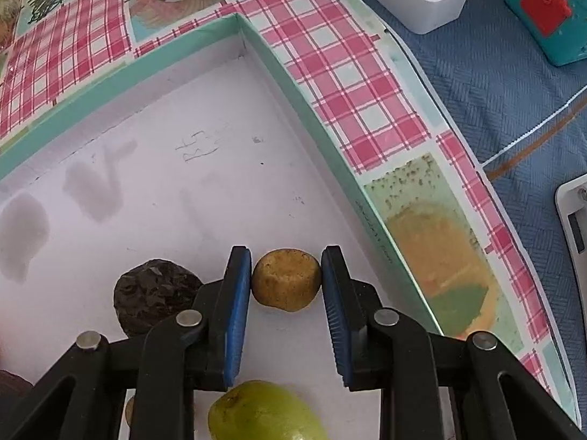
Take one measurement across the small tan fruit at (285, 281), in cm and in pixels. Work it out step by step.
True span: about 2.4 cm
Endpoints: (277, 309), (295, 248)
Span in the image = sqrt((295 - 277)^2 + (309 - 248)^2) = 64 px
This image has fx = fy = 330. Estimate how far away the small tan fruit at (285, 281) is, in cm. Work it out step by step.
Depth = focal length * true span / span in the image = 330 * 2.4 / 64 = 12.4 cm
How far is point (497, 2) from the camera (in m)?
0.184
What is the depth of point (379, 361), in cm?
6.8
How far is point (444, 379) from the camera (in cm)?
6.4
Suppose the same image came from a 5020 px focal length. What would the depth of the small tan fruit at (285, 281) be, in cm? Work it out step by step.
Depth = focal length * true span / span in the image = 5020 * 2.4 / 64 = 188.2 cm
